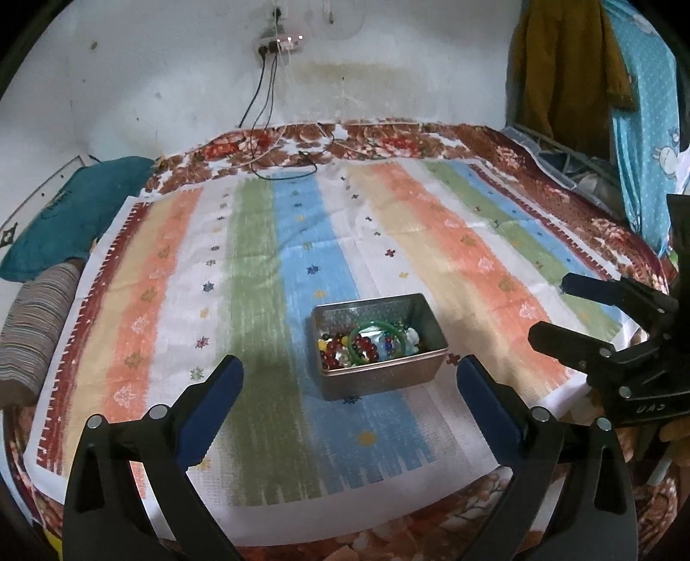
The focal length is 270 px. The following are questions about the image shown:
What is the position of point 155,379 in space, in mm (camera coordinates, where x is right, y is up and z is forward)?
(-269, -130, 277)

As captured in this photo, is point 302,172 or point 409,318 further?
point 302,172

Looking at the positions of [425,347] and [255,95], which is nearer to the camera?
[425,347]

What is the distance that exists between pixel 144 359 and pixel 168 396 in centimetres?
8.6

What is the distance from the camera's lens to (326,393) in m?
0.276

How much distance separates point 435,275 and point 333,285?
0.178 metres

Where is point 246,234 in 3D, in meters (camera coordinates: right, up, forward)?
(-0.216, 0.104, 0.520)

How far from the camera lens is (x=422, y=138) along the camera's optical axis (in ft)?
3.097

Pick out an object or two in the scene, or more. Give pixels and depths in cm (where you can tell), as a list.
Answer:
- floral bedspread (388, 137): 92.0 cm
- green bangle (377, 329)
- rectangular metal tin (424, 319): 32.2 cm
- teal pillow (64, 216)
- striped cloth (267, 267): 45.0 cm
- striped bolster (30, 327)

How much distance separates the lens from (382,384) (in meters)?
0.283

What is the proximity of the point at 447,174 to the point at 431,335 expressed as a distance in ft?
2.260

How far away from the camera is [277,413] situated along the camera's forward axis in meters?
0.268

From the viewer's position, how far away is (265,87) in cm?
78.1

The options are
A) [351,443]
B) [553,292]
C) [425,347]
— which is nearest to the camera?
[351,443]

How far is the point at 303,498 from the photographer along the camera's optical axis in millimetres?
195

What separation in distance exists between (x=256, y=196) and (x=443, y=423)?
641mm

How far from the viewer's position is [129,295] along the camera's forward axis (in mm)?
383

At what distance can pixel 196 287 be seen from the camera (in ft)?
1.336
